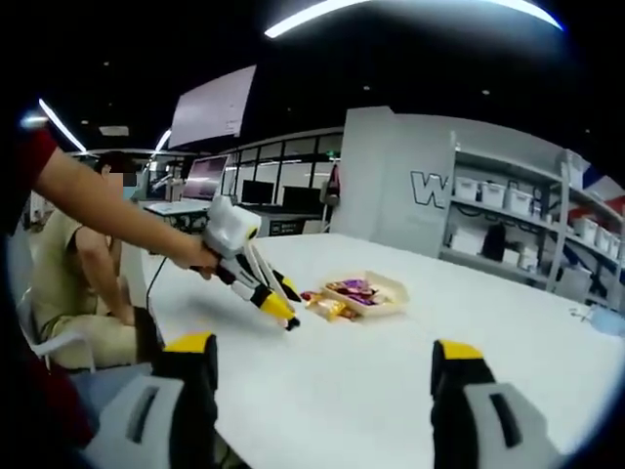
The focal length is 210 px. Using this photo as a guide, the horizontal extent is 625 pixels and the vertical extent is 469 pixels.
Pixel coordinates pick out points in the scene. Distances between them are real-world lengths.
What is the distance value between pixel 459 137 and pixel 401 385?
295.5 cm

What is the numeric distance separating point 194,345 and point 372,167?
9.037 feet

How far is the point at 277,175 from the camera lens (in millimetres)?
4328

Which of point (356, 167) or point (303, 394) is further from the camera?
point (356, 167)

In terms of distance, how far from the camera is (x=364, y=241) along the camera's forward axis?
1.235 m

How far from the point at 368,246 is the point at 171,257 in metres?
0.965

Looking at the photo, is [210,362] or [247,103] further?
[247,103]

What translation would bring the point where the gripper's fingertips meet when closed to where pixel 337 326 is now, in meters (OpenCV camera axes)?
(0.015, 0.081, 0.202)

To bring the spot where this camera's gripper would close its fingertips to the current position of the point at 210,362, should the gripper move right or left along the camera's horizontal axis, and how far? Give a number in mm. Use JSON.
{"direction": "left", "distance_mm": 66}

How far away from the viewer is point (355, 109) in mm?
2501

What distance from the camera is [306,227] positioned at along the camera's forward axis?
264.7 centimetres

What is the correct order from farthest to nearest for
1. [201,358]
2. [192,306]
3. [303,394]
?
[192,306] > [303,394] > [201,358]

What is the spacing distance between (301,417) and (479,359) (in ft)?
0.564

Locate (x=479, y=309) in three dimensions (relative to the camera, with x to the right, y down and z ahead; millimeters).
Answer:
(443, 175, 429)

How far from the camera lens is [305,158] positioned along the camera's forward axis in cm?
391.7

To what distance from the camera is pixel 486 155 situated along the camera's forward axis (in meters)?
1.401

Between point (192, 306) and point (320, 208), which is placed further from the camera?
point (320, 208)

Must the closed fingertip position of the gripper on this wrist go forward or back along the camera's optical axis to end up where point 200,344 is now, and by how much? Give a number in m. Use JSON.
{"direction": "back", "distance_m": 0.043}

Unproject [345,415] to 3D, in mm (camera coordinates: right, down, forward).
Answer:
(24, 174, 157)

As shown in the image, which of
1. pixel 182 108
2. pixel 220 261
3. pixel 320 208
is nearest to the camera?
pixel 220 261

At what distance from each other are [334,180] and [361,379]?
265.4 centimetres

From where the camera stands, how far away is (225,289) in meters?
0.389

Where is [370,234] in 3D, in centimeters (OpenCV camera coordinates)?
(63.5, -14.9, 261.2)

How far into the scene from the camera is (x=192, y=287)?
1.192 ft

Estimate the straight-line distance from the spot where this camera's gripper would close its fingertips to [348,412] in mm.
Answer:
124

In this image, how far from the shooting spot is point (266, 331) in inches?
11.26

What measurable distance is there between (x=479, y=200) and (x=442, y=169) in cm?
75.2
